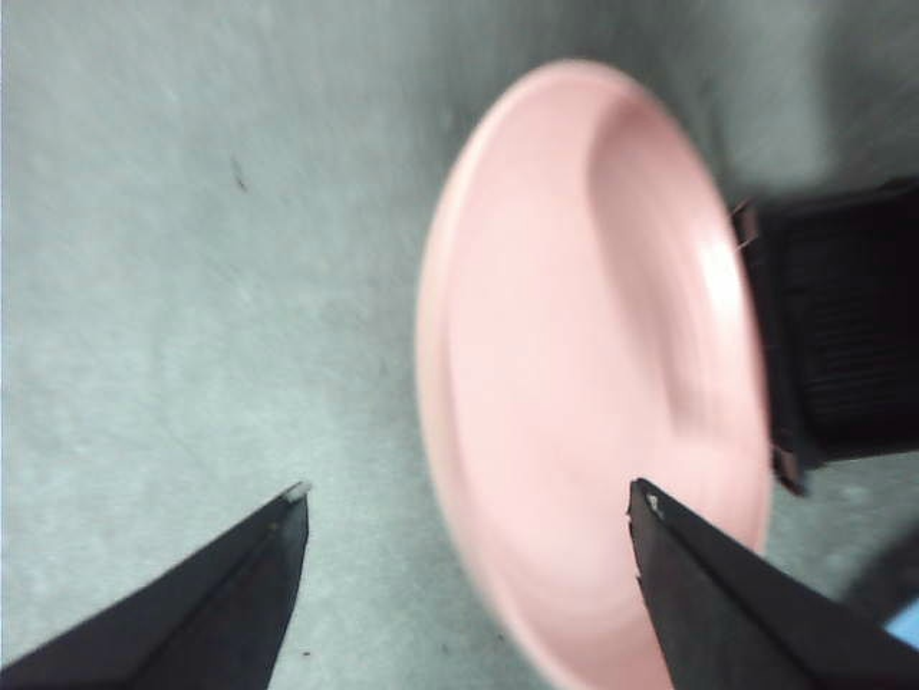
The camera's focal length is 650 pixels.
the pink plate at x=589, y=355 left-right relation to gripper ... right
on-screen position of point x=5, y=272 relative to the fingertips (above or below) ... above
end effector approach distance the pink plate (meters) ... 0.132
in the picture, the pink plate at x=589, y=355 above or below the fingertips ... above
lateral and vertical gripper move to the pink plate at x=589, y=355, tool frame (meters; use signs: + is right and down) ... (0.045, 0.022)
